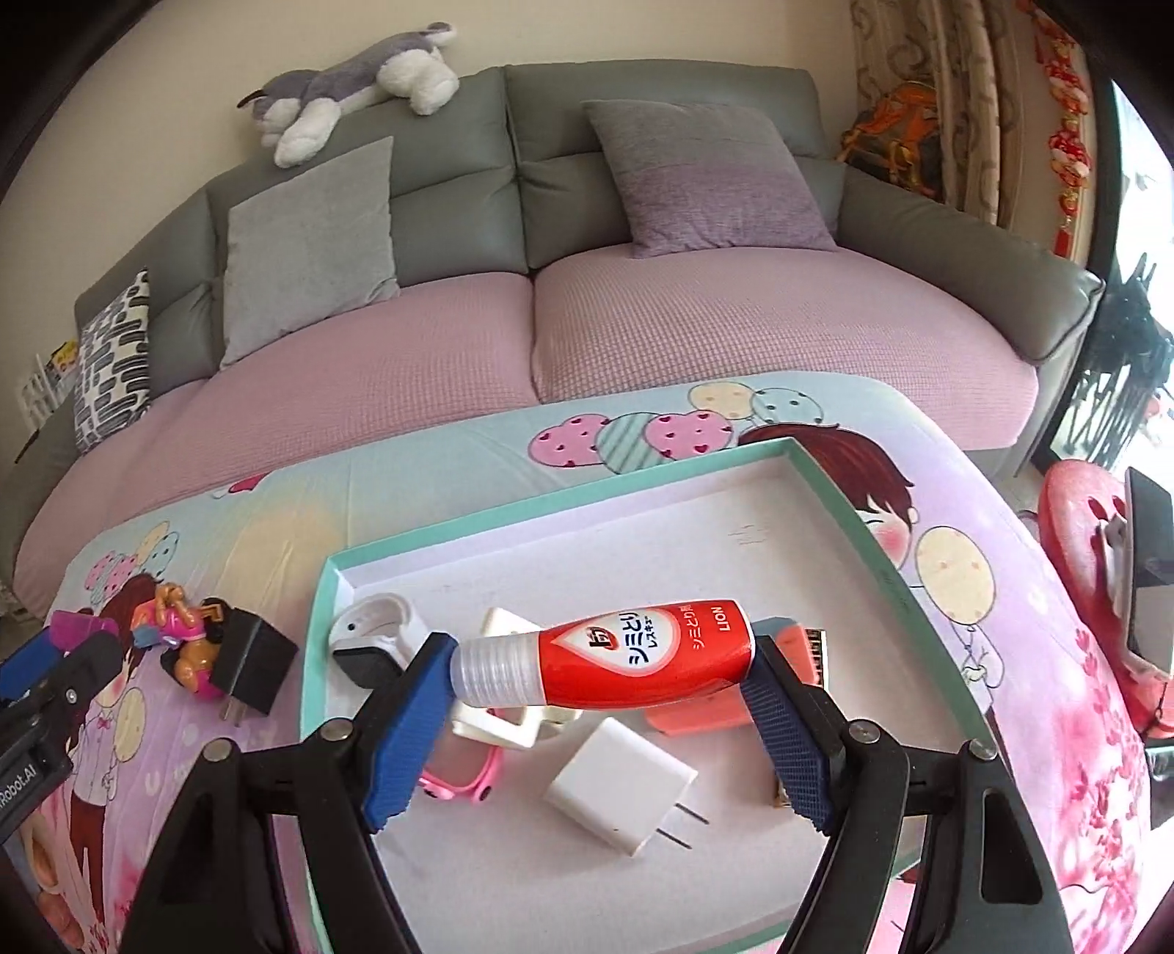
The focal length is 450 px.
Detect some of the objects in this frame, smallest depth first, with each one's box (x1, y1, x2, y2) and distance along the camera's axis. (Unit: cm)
white power adapter: [545, 717, 708, 856], 14.2 cm
pink wristband: [418, 746, 503, 801], 15.7 cm
black power adapter: [210, 608, 297, 716], 19.0 cm
gray pillow: [220, 137, 398, 368], 57.9 cm
gray pillow: [583, 100, 836, 258], 59.6 cm

